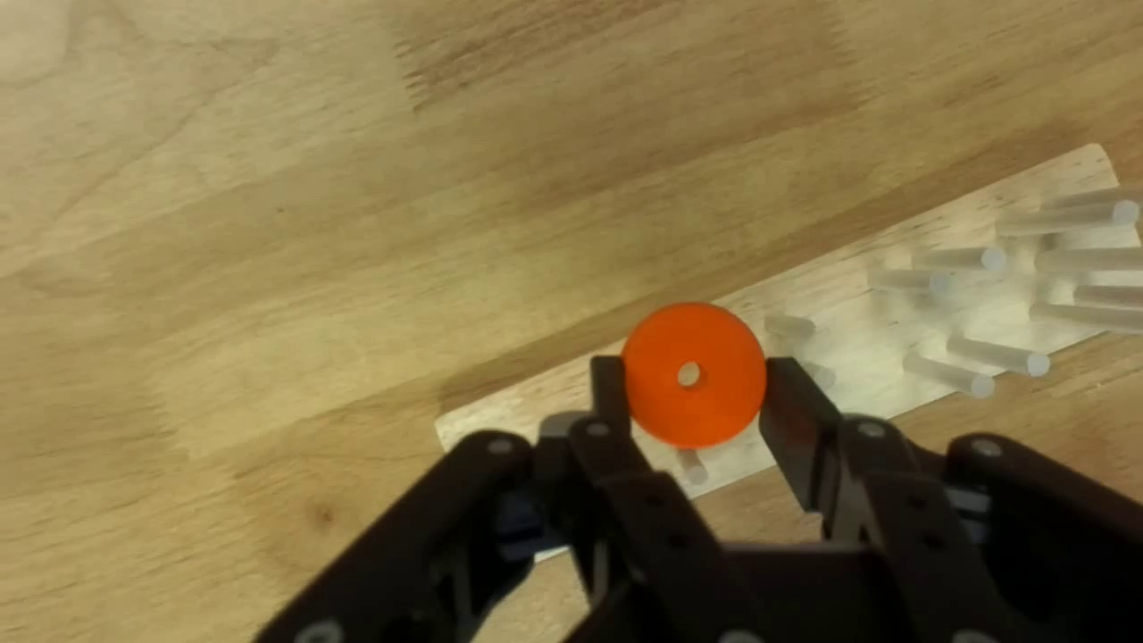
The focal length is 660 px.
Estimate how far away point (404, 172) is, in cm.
20.6
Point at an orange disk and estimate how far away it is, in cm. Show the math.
Location: (692, 409)
Endpoints: (685, 303), (706, 447)
Apparent span = √((706 - 685)² + (447 - 303)²) = 146 px
Physical span ≈ 3.6 cm
Depth = focal length · physical span / apparent span = 660 · 3.6 / 146 = 16.3 cm
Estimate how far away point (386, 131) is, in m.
0.205
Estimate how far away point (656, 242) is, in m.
0.207
